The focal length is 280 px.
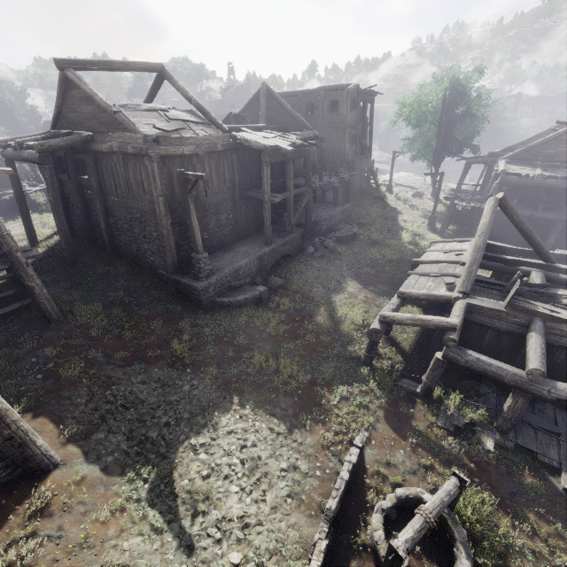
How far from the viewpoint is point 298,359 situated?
1131cm

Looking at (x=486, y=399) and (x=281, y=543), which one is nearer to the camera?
(x=281, y=543)

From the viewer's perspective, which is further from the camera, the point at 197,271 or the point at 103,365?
the point at 197,271

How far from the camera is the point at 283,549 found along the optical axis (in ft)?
20.9

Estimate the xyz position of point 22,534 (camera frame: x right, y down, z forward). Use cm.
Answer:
(-466, 449, 506)

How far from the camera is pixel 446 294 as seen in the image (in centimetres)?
1118

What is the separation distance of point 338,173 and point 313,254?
980 centimetres

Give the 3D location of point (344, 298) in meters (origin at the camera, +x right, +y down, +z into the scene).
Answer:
(3.29, 0.79, 15.38)

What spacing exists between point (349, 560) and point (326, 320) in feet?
28.2

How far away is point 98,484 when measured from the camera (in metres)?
6.55

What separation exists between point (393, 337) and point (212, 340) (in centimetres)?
816

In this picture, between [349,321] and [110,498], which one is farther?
[349,321]

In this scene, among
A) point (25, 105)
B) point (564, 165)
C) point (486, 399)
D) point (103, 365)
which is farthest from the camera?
point (25, 105)

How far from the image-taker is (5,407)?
213 inches

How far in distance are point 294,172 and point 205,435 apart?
18.3 m

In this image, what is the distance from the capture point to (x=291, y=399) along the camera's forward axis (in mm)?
9852

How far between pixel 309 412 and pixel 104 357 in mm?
7174

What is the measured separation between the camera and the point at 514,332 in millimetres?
9773

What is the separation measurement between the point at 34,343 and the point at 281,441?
8.54 m

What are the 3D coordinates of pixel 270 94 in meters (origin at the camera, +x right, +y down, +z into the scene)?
(-1.00, -14.75, 22.11)

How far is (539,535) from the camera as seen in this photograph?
6.79m

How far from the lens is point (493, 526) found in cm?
686

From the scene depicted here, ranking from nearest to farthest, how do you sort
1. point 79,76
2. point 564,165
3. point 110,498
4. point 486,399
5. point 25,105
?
point 110,498, point 486,399, point 79,76, point 564,165, point 25,105
